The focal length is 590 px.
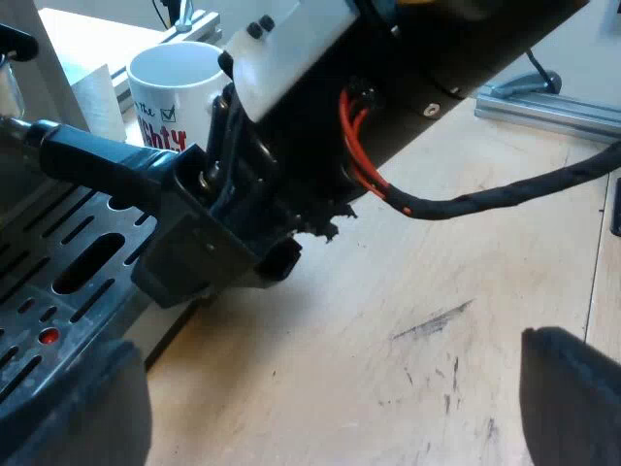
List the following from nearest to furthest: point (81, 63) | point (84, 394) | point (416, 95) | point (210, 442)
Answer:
point (84, 394) < point (416, 95) < point (210, 442) < point (81, 63)

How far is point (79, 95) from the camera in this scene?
49.1cm

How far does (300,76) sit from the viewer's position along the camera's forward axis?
0.198 m

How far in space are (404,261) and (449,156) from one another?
0.150 metres

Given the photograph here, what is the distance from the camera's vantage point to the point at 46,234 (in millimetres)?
382

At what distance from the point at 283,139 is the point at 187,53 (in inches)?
12.87

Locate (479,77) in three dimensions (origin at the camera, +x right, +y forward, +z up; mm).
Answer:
(53, 195, 56)

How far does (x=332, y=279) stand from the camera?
432 mm

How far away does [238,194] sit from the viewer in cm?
23.8

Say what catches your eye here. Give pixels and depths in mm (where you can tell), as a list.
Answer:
- white mug (170,83)
- desk (388,320): 404 mm

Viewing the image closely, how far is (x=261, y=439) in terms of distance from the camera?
1.113 feet

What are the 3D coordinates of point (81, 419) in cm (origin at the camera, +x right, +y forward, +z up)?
(-3.6, 9.2, -2.7)

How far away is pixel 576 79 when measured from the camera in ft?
2.202

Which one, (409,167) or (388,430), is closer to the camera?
(388,430)

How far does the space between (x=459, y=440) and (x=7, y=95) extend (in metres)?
0.301

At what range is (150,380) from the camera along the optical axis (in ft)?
1.204

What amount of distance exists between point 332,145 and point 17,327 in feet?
0.711

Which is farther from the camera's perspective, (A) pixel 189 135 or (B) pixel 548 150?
(B) pixel 548 150
